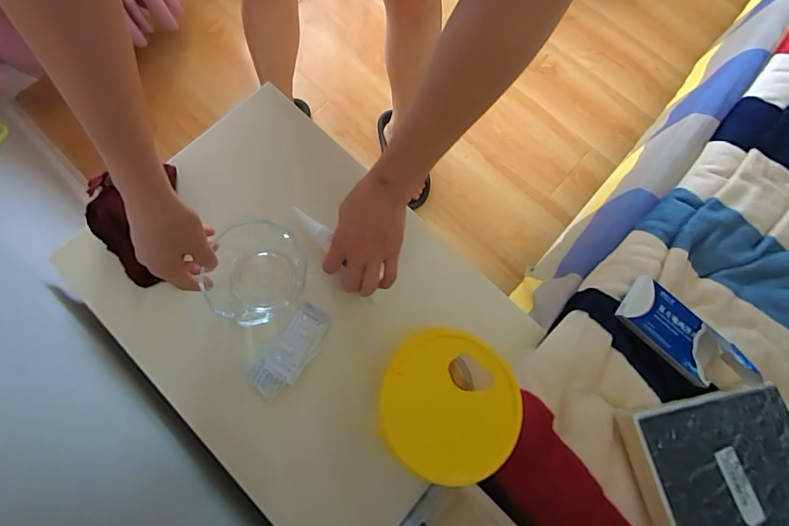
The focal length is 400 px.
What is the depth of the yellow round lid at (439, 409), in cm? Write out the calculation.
Endpoints: (448, 328), (448, 486)
Real span ≈ 13.2 cm
Apparent span = 486 − 328 = 158 px
Depth = focal length × real span / apparent span = 400 × 13.2 / 158 = 33.4 cm
